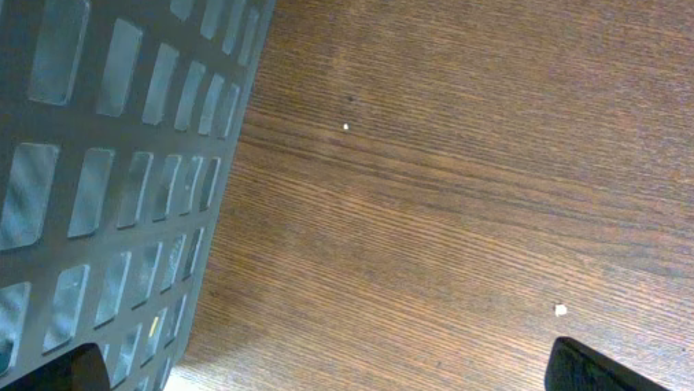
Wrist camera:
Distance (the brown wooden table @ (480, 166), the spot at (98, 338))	20.0 centimetres
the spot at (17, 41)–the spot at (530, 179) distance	22.8 centimetres
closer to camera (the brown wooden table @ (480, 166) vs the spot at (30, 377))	the spot at (30, 377)
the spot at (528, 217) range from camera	24.4 centimetres
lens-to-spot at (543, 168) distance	24.2 centimetres
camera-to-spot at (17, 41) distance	9.4 centimetres
